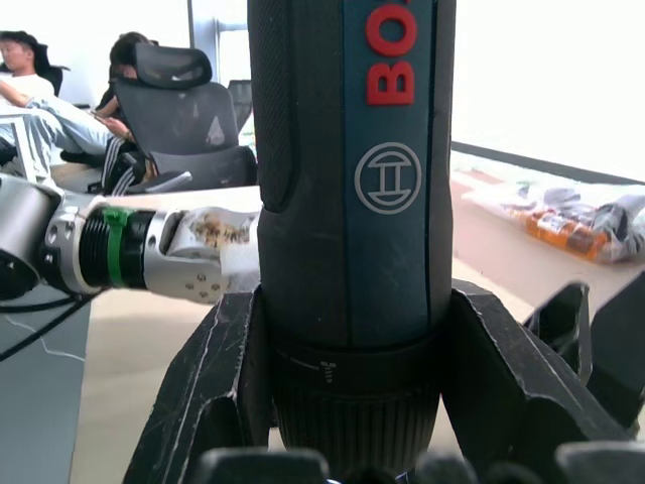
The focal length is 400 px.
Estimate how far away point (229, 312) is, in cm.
7.5
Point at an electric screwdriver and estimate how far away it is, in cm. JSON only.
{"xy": [353, 76], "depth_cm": 6.0}
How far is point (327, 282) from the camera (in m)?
0.068
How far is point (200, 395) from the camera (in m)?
0.057
